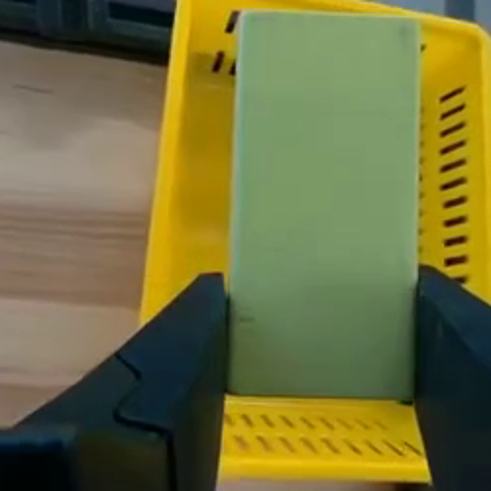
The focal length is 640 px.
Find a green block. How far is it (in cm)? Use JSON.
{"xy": [325, 169], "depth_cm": 10.2}
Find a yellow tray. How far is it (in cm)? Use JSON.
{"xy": [346, 440], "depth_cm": 19.7}
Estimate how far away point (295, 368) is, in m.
0.098
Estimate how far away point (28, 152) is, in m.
0.239
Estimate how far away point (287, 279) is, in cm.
10.0
